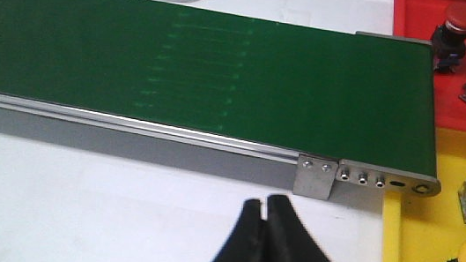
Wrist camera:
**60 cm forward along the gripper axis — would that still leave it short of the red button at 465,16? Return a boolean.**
False

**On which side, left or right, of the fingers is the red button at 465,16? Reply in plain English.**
To center on the red button at 465,16, the arm must translate right.

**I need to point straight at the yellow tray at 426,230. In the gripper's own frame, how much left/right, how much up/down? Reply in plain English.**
In gripper coordinates, pointing the fingers straight at the yellow tray at 426,230 calls for a shift of 14.2 cm to the right and 16.4 cm down.

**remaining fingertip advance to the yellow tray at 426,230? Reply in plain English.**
Along the tool axis, the yellow tray sits beyond the tool tip by 23.1 cm.

